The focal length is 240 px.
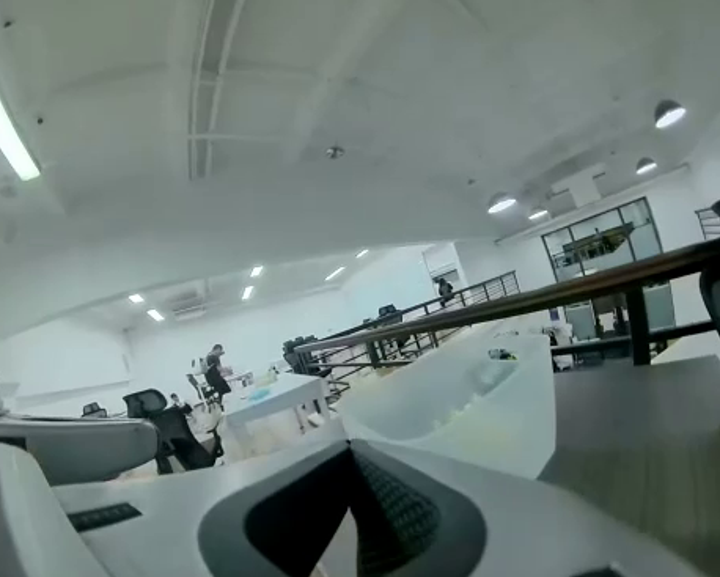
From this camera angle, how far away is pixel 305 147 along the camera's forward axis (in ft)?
9.304

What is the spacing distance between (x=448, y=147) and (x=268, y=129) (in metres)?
2.710

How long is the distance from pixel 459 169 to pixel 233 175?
3.714 meters

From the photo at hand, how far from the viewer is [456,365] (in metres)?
0.486

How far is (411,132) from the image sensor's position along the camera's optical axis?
3.067 m

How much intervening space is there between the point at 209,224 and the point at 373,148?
7.834 feet

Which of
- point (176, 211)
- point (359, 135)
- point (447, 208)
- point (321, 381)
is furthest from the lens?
point (447, 208)

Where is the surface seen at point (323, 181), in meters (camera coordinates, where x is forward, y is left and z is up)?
(3.220, 0.510, 1.511)

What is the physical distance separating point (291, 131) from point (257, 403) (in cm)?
282.1

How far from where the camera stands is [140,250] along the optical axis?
2.098 meters

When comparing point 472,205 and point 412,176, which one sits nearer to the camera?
point 412,176

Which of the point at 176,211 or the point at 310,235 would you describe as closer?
the point at 176,211

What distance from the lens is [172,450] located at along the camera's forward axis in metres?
1.190

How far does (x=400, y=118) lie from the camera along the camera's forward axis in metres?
2.797

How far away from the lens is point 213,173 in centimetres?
248.7

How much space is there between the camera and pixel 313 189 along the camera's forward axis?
3161mm

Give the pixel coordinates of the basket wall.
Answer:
(481, 412)

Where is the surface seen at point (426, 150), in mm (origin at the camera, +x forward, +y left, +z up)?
(3440, -1034, 2179)
